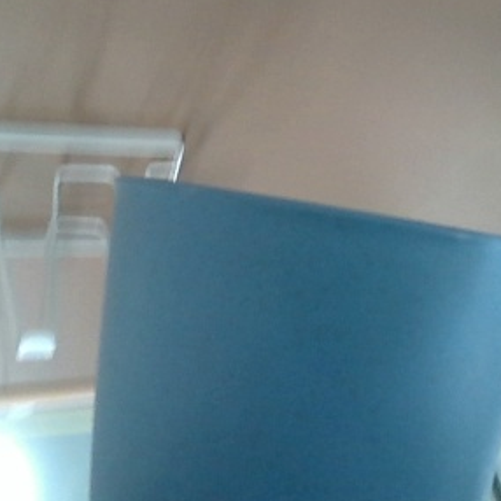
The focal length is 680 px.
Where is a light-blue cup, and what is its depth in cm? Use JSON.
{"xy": [310, 365], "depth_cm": 9.1}
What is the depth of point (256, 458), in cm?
9.4
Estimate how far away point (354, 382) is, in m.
0.092
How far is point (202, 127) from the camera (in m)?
0.502
